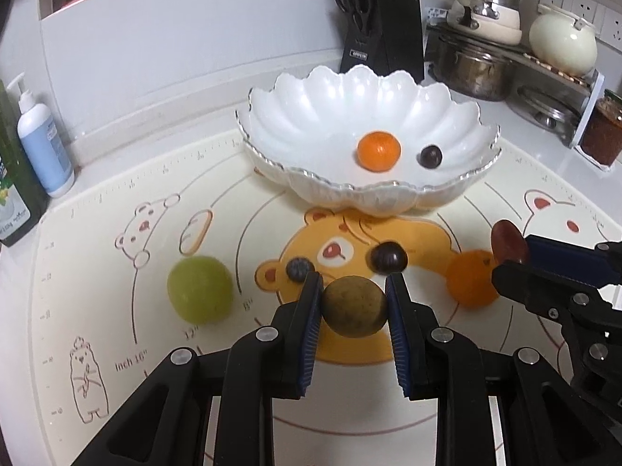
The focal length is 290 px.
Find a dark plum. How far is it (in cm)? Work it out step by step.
Pixel: (388, 257)
Edges: (367, 263), (406, 253)
Span in the image = sqrt((406 - 367)^2 + (263 - 253)^2) = 40 px
Actual span: about 3.0 cm
Depth = focal length * actual span / span in the image = 290 * 3.0 / 40 = 21.8 cm
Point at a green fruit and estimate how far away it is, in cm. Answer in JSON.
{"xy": [200, 289], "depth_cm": 15.8}
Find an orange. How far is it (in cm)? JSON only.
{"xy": [470, 277], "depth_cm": 19.1}
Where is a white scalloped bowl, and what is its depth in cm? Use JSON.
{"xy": [311, 119], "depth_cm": 36.9}
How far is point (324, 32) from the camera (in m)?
0.47
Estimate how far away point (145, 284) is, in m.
0.19
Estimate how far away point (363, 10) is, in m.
0.39
